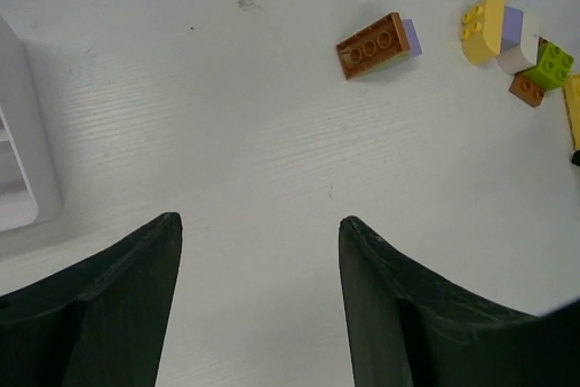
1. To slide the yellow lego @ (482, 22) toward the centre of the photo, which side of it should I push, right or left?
Right
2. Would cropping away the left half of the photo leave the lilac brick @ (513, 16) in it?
Yes
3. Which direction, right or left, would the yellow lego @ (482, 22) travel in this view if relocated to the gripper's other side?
Left
